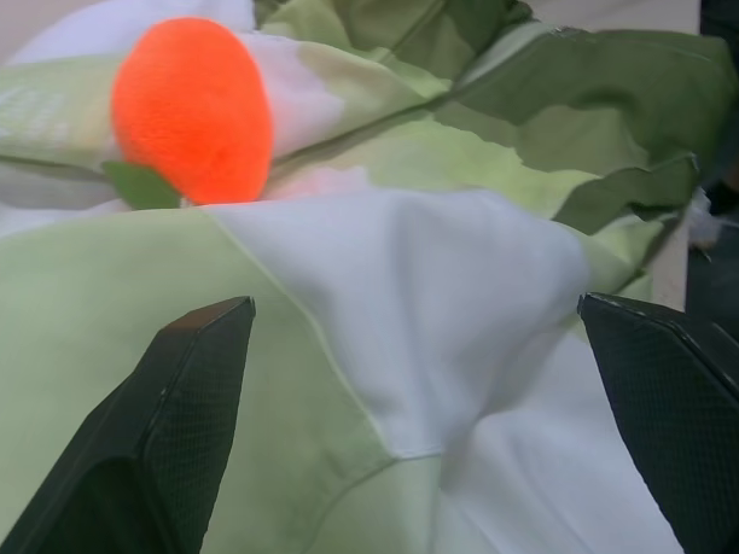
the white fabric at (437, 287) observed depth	14cm
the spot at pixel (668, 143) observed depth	23cm
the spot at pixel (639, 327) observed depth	8cm
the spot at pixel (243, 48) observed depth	21cm
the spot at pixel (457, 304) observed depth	14cm
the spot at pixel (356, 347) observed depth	12cm
